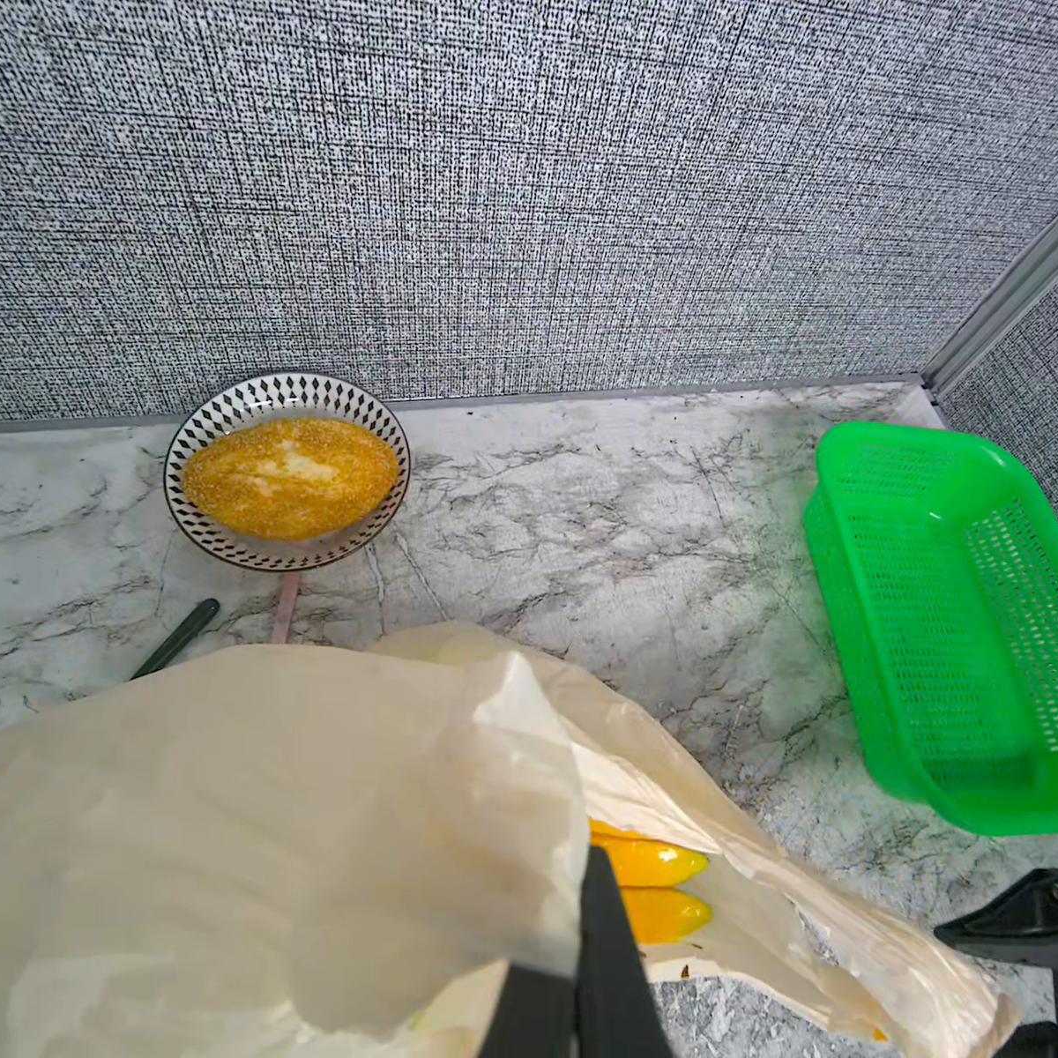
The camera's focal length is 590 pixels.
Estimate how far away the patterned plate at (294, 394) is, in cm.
56.9
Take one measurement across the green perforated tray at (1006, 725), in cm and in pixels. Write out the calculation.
True size ≈ 37.3 cm
Edges: (930, 430), (1037, 833)
Size in pixels = √((1037 - 930)² + (833 - 430)²) = 417 px
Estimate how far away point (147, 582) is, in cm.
49.1
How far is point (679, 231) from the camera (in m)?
0.576
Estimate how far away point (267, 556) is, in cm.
50.8
